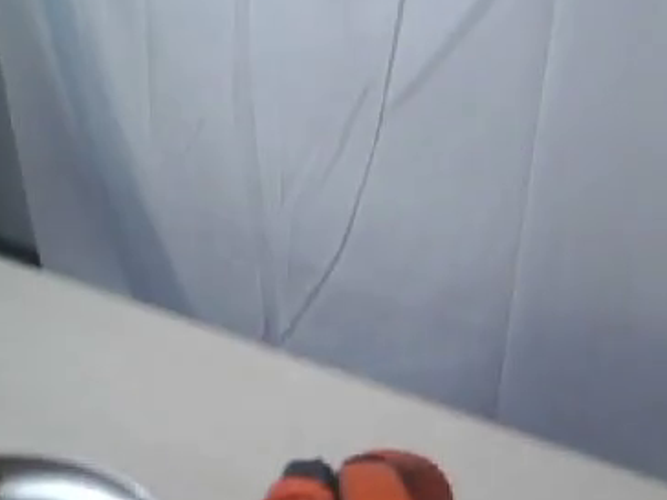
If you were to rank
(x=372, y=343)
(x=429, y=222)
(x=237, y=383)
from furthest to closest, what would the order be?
(x=372, y=343), (x=429, y=222), (x=237, y=383)

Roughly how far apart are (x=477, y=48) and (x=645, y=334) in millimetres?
286

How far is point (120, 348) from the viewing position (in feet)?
2.67

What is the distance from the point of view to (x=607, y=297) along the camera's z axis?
2.586 feet

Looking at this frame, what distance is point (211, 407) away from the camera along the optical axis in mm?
741

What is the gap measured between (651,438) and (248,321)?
45.5 cm

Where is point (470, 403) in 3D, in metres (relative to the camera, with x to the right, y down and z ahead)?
(0.139, 0.157, 0.915)

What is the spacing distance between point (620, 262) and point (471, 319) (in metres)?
0.16

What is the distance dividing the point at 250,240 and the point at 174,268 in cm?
12.3

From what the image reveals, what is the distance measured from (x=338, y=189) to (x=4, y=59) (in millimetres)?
453

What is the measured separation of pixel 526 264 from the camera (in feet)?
2.69

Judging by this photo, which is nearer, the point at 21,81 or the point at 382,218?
the point at 382,218

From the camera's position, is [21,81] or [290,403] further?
[21,81]

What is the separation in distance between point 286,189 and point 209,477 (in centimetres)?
35.8

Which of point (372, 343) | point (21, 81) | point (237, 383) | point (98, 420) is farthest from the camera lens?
point (21, 81)

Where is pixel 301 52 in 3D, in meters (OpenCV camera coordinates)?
(-0.030, -0.185, 0.857)

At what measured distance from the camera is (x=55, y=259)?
3.798 feet

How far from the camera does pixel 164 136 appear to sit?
98.2 centimetres

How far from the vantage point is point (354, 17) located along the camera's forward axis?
0.81m

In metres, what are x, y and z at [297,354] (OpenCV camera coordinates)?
(-0.041, 0.119, 1.018)

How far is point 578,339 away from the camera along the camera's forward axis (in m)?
0.82

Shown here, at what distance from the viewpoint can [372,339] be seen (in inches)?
37.54

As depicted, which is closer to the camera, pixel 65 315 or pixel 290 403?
pixel 290 403
